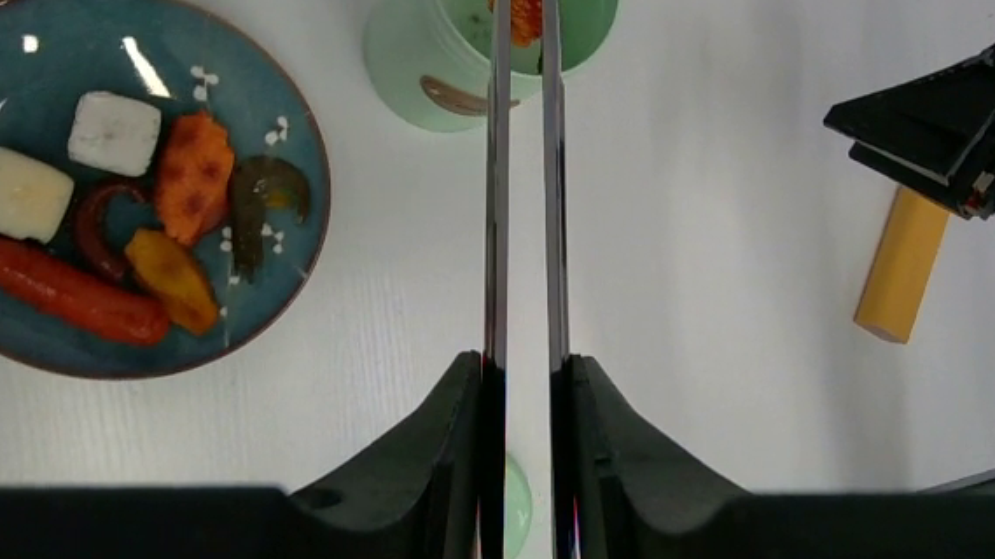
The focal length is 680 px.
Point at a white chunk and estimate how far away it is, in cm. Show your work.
Position in the image: (116, 128)
Endpoints: (104, 168), (124, 98)
Apparent size = √((124 − 104)² + (168 − 98)²) = 73 px
True size ≈ 4.0 cm
Distance from the camera = focal length × true size ÷ apparent size = 680 × 4.0 ÷ 73 = 37.3 cm
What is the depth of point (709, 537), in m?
0.042
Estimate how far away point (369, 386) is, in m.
0.456
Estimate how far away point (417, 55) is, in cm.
36.5
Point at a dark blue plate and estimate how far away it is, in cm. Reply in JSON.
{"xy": [58, 44], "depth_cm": 36.1}
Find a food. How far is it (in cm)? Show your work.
Position in the image: (23, 193)
Endpoints: (9, 236), (31, 157)
Apparent size = √((31 − 9)² + (236 − 157)²) = 82 px
True size ≈ 4.2 cm
Distance from the camera = focal length × true size ÷ apparent size = 680 × 4.2 ÷ 82 = 34.8 cm
